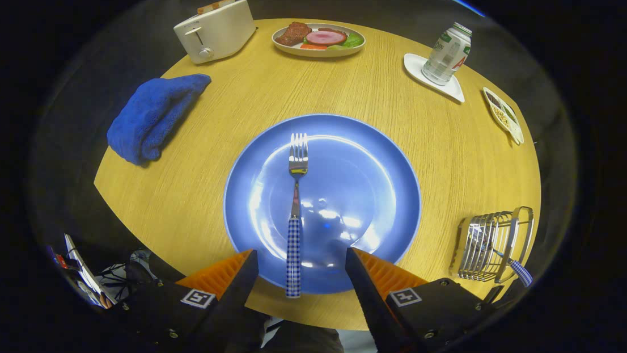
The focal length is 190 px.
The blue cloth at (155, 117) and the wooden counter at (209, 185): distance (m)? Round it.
0.15 m

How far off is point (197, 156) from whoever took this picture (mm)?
218 mm

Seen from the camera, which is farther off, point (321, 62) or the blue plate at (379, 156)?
point (321, 62)

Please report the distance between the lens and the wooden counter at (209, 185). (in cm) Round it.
20 cm

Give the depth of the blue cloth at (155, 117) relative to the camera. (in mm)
178 mm

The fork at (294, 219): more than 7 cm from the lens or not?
yes

